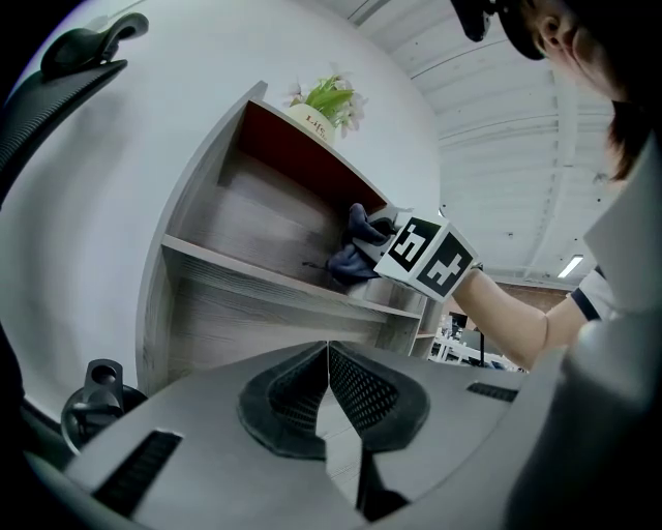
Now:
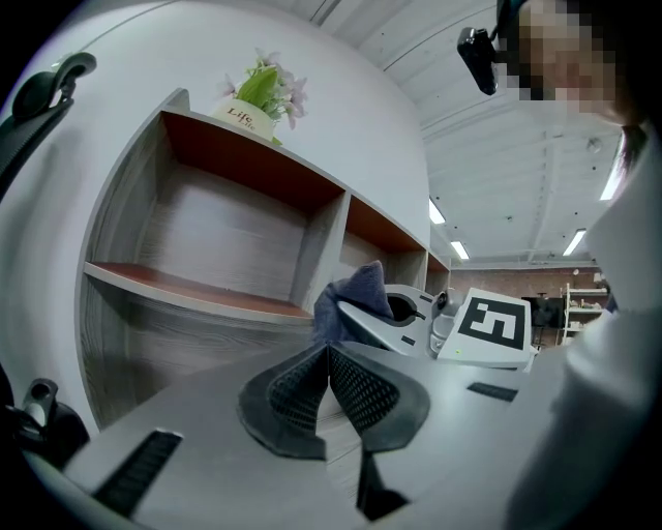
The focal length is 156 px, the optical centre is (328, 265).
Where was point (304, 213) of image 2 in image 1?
[335, 209]
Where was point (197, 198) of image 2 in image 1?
[252, 185]
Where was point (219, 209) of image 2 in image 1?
[271, 198]
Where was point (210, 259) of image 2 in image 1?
[259, 241]
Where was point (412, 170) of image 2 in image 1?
[427, 180]
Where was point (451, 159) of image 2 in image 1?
[463, 171]
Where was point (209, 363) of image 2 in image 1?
[245, 335]
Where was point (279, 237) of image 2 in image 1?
[317, 229]
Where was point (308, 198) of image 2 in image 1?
[348, 200]
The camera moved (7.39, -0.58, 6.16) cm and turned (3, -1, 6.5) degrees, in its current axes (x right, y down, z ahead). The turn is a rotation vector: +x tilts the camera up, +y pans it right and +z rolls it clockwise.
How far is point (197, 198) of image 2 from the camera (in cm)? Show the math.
Match in image 1: (252, 185)
Lens distortion: too large to triangulate
Depth by eye ≈ 22.4 cm
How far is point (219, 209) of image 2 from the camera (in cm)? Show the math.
Match in image 1: (271, 198)
Lens distortion: too large to triangulate
Depth by eye ≈ 24.9 cm
